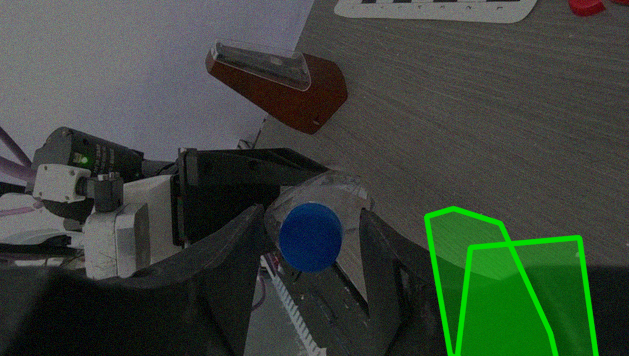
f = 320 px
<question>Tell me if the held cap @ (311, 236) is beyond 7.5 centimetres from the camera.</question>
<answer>yes</answer>
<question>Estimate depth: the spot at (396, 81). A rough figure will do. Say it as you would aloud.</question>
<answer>forty-two centimetres</answer>
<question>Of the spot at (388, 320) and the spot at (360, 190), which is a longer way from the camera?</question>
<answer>the spot at (360, 190)</answer>
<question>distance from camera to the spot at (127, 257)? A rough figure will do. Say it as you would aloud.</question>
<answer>seventeen centimetres</answer>
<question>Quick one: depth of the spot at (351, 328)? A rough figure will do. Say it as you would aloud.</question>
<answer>forty-one centimetres</answer>
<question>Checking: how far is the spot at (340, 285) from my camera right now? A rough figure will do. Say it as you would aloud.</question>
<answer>forty-four centimetres</answer>
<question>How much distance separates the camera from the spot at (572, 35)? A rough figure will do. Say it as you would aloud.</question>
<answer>twenty-seven centimetres</answer>
